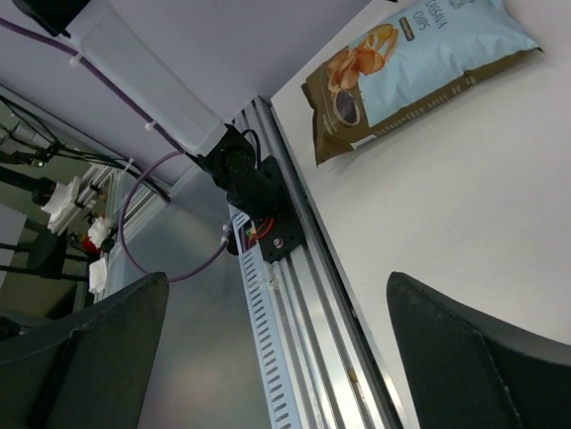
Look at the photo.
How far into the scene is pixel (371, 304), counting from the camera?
411 mm

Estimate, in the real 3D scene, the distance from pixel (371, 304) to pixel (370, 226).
95 mm

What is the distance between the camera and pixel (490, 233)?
362 mm

